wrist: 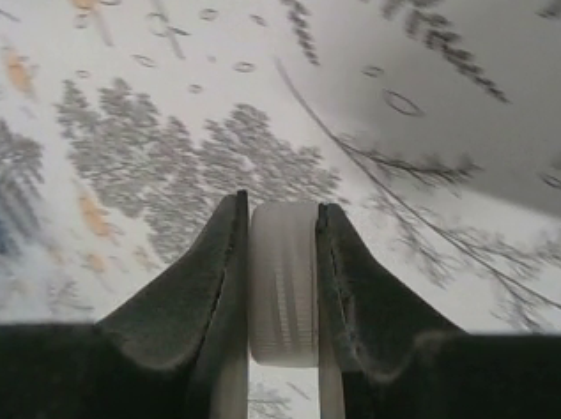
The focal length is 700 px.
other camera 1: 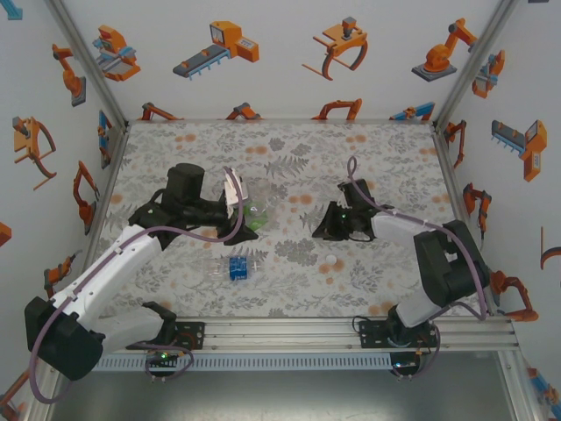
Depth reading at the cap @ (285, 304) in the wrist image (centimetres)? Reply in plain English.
The picture puts the cap @ (285, 304) in the wrist image at a depth of 13.3 centimeters.
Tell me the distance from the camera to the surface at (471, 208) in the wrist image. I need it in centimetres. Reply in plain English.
In camera coordinates, the surface at (471, 208) in the wrist image has a depth of 14.8 centimeters.
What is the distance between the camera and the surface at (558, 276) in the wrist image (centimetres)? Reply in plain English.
Along the camera's viewing axis, the surface at (558, 276) in the wrist image is 14.3 centimeters out.
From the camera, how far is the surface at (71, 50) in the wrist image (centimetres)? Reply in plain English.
The distance between the lens and the surface at (71, 50) in the wrist image is 21.2 centimeters.
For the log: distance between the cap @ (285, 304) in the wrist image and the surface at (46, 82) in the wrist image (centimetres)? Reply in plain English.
The real-world distance between the cap @ (285, 304) in the wrist image and the surface at (46, 82) in the wrist image is approximately 14.1 centimeters.
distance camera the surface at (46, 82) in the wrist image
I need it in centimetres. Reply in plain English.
The z-distance from the camera to the surface at (46, 82) in the wrist image is 23.2 centimeters.
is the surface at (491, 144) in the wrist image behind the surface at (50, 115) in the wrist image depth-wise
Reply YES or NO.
NO
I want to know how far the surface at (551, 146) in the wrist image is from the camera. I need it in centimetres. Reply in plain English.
From where the picture was taken, the surface at (551, 146) in the wrist image is about 12.8 centimeters away.
